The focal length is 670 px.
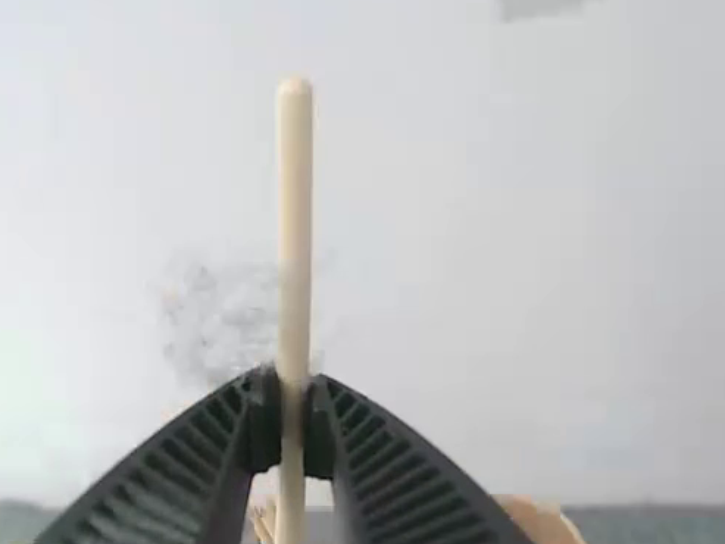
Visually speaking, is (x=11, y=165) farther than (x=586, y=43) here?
Yes

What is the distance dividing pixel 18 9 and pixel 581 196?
0.42 m

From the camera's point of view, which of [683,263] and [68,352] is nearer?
[683,263]

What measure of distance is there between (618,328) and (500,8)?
0.781ft

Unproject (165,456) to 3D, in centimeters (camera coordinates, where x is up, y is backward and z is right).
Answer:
(-2.7, -9.6, -2.8)

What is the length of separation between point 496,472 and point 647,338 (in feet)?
0.57

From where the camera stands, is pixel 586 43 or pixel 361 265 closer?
pixel 586 43

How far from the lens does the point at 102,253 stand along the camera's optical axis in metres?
0.57

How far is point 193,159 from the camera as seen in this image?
50.3 centimetres

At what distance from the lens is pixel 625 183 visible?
439 millimetres

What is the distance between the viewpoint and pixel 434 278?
1.657 feet

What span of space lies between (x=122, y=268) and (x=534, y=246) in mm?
342

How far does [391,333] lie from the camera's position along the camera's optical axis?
1.764 feet

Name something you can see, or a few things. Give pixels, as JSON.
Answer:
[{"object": "single chopstick", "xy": [294, 231]}]

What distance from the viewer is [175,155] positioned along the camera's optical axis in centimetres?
50.5

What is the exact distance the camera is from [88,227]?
556 millimetres

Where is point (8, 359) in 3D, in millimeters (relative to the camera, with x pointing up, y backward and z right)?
(-89, -661, -359)

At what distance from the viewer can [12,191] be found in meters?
0.56
